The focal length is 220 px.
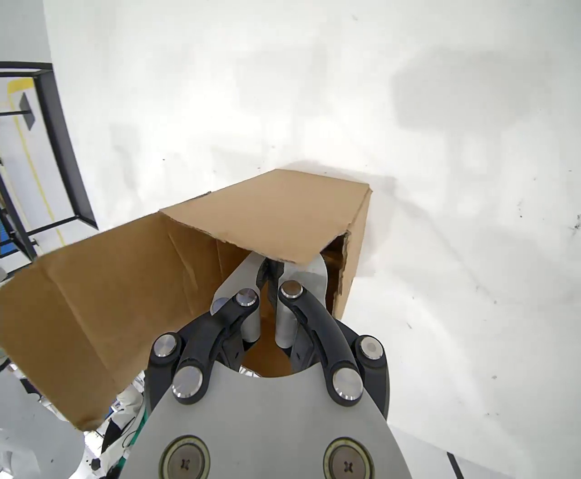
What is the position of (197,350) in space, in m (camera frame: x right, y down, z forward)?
(-0.024, 0.034, 0.066)

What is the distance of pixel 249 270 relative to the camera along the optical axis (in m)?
0.105

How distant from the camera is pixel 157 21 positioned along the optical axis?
18.0 centimetres

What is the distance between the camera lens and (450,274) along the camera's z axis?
0.509ft

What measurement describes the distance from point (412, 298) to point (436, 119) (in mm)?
134

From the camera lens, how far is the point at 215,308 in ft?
0.276

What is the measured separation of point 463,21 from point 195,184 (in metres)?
0.247

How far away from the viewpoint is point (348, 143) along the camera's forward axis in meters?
0.153

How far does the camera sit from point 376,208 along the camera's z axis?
0.531 ft

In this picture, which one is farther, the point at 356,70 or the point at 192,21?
the point at 192,21

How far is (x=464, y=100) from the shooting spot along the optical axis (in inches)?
4.46

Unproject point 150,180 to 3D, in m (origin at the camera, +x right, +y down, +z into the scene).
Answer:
(-0.163, -0.072, 0.279)

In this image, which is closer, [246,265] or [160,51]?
[246,265]

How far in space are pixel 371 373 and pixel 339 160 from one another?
139 millimetres

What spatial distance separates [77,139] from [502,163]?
48.3 centimetres

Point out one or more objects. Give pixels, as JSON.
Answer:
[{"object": "carton", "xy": [273, 213]}]

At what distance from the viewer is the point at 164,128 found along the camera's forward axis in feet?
0.753

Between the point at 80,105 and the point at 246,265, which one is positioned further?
the point at 80,105
